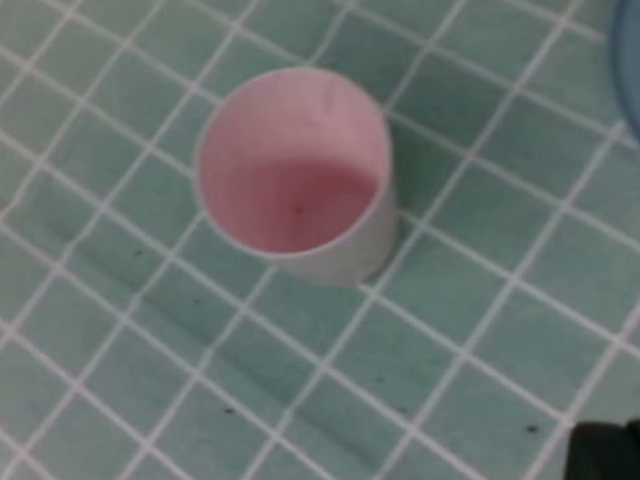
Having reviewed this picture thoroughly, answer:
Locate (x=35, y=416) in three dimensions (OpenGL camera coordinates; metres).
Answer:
(-0.137, -0.085, -0.389)

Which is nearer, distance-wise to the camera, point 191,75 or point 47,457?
point 47,457

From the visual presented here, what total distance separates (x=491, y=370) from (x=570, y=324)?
38mm

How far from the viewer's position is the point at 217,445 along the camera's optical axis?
1.197 feet

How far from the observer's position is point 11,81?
1.492 feet

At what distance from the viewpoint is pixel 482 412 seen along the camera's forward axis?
345 millimetres

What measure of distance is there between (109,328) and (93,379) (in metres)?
0.026

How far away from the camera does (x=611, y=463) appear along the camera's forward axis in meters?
0.100

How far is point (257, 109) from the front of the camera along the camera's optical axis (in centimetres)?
34.2

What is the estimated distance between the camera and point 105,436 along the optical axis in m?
0.378

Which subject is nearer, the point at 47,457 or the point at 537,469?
the point at 537,469

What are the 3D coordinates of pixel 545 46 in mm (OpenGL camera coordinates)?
(108, 93, -398)

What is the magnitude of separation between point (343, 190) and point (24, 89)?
19.4 cm

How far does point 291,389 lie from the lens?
0.367 meters

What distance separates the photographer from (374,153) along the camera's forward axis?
358mm

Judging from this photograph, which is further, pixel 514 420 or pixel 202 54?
pixel 202 54

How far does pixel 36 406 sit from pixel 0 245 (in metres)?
0.089

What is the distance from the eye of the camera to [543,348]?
348 millimetres

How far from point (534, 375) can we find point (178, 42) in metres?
0.257

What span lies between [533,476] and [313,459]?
0.300ft

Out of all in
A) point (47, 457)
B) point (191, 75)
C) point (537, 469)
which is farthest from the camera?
point (191, 75)

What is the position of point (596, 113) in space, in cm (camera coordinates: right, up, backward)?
(12.6, 5.8, -37.8)

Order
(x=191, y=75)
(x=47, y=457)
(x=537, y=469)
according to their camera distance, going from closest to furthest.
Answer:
1. (x=537, y=469)
2. (x=47, y=457)
3. (x=191, y=75)
